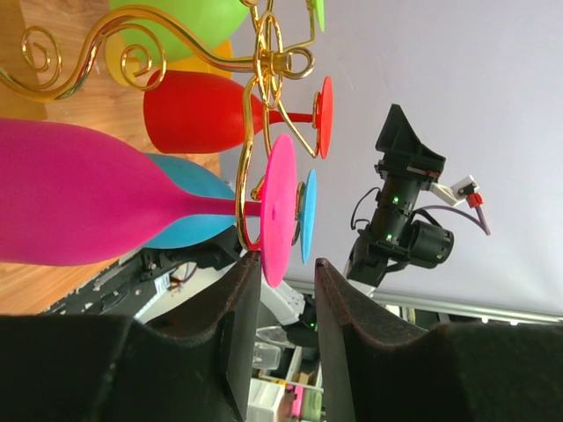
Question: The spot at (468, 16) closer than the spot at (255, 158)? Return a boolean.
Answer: true

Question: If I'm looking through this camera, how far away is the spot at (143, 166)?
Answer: 177 mm

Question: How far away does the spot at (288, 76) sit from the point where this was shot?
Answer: 209 mm

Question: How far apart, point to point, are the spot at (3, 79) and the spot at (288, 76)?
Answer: 221 mm

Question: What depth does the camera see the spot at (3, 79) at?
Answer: 257 mm

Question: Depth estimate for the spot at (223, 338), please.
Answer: 65 mm

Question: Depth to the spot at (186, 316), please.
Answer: 76 mm

